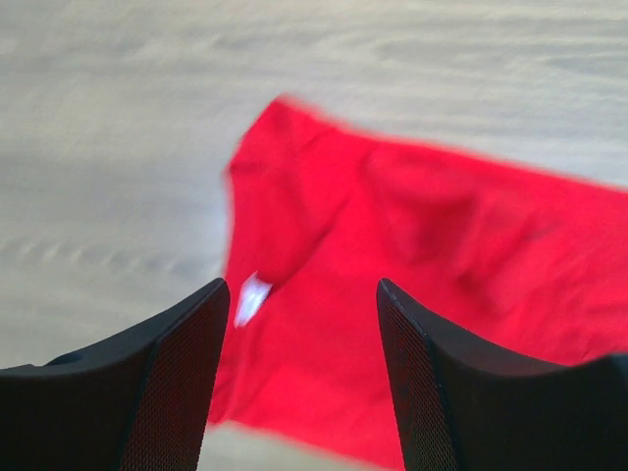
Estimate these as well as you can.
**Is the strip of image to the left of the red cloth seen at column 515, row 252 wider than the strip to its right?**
yes

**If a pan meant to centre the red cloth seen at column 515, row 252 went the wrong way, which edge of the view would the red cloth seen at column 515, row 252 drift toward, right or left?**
right

